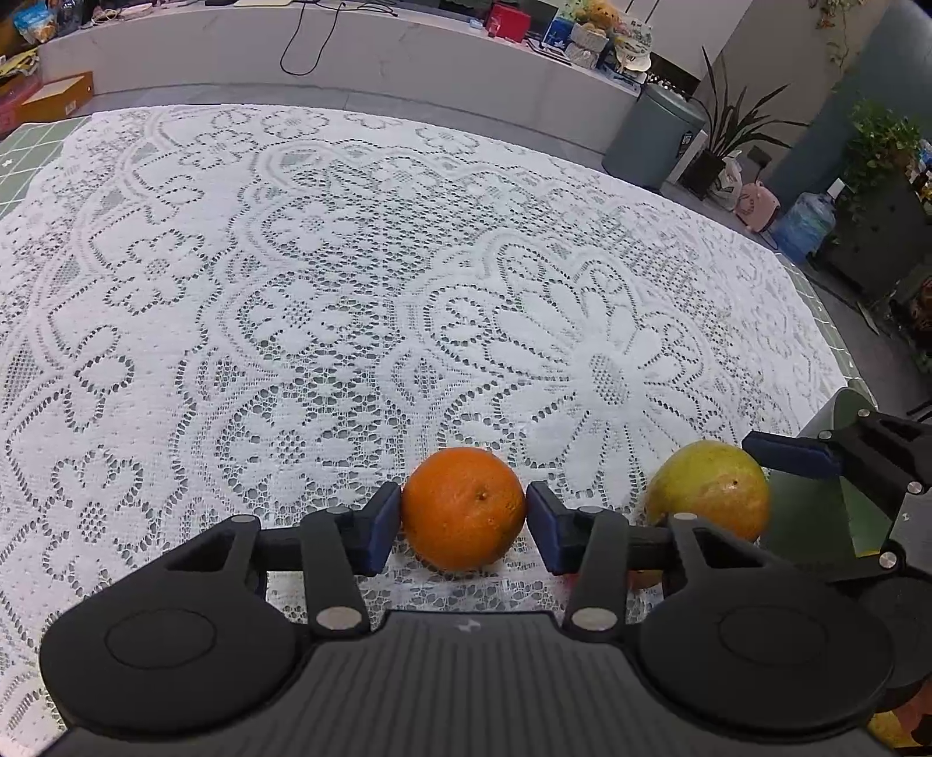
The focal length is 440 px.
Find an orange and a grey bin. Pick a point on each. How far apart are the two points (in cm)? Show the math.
Orange: pixel (463, 508), depth ≈ 13.7 cm
Grey bin: pixel (653, 137), depth ≈ 124.5 cm
Offset in the image plane ≈ 113.4 cm
Depth offset = 124.5 - 13.7 = 110.8 cm
Straight-line distance = √(offset in the image plane² + depth offset²) = √(113.4² + 110.8²) = 158.5 cm
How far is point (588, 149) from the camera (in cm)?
149.7
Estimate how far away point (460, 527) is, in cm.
13.5
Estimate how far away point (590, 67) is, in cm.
128.7
